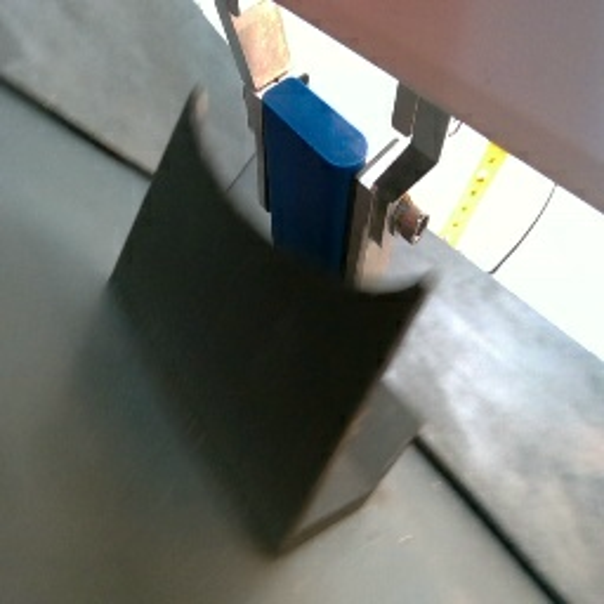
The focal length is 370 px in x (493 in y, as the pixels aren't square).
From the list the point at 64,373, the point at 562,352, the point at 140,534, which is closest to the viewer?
the point at 140,534

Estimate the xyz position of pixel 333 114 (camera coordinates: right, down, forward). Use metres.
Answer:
(0.012, -0.046, 0.118)

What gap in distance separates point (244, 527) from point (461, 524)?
0.622 ft

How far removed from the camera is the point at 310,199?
11.8cm

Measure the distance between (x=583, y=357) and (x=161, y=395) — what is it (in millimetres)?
398

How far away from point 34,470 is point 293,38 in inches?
31.46

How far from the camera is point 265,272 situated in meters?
0.123

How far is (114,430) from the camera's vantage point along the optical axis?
0.104m

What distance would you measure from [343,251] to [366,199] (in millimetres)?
20

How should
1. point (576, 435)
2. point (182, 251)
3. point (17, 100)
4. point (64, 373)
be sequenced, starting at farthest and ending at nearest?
point (576, 435) > point (17, 100) > point (182, 251) > point (64, 373)

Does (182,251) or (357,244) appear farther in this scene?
(182,251)

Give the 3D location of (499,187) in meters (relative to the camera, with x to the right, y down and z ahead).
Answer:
(0.290, -0.125, 0.521)

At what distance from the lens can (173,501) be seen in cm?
10.0

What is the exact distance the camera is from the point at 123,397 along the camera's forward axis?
11.7 centimetres

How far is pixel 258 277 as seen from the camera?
0.409ft

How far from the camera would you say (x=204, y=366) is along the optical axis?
0.132 metres

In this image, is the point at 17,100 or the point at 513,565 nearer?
the point at 513,565

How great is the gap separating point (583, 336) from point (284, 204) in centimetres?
44.0

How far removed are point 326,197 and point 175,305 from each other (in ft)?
0.226

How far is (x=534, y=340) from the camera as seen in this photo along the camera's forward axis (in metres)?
0.363

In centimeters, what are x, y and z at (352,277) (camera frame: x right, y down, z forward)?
(1.9, -0.7, 12.2)

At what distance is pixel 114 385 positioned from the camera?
118 mm

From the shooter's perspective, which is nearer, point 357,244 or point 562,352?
point 357,244
